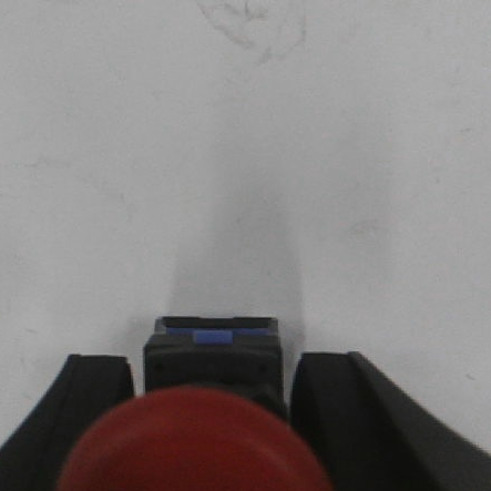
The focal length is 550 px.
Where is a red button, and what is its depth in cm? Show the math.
Position in the image: (186, 459)
Edges: (68, 459), (316, 459)
Apparent size = 316 - 68 = 248 px
Physical size ≈ 3.4 cm
Depth = focal length · physical size / apparent size = 550 · 3.4 / 248 = 7.5 cm
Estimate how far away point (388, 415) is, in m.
0.090
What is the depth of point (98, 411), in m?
0.094
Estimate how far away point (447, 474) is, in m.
0.072
